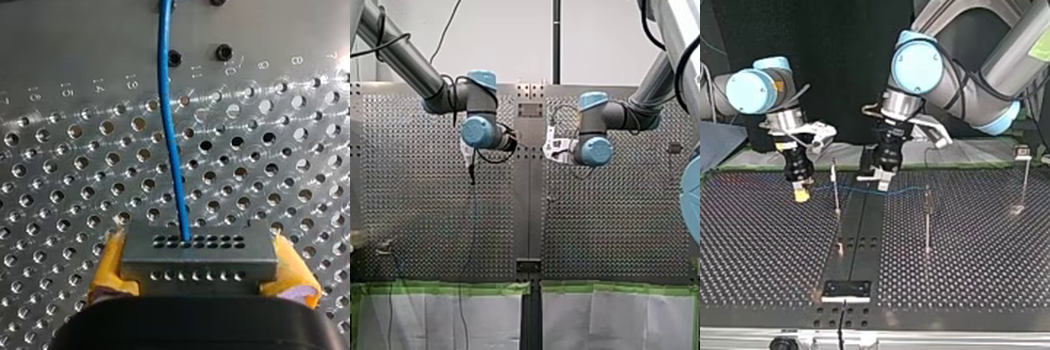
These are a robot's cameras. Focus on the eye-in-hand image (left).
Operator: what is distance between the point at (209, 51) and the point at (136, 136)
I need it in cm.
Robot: ~6.8 cm
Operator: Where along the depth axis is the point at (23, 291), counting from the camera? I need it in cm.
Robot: ~30.6 cm
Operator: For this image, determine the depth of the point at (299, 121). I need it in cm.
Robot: ~27.1 cm
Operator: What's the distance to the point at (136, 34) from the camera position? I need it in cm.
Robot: ~26.3 cm
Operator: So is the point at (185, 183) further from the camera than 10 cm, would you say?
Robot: Yes
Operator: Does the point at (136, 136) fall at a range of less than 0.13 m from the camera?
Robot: No
